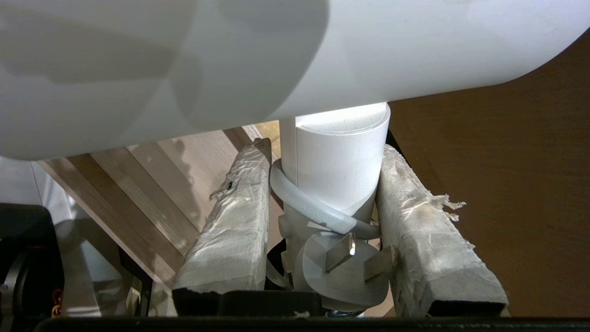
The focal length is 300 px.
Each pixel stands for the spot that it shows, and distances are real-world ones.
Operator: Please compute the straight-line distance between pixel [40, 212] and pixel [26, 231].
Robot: About 1.4 inches
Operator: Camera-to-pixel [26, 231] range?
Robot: About 18.3 inches
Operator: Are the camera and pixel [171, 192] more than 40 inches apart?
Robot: No
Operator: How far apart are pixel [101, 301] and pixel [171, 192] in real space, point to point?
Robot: About 9.0 inches
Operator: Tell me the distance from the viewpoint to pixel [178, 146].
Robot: About 19.8 inches
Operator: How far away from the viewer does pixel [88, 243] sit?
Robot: About 19.6 inches
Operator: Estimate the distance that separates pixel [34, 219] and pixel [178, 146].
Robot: About 9.8 inches
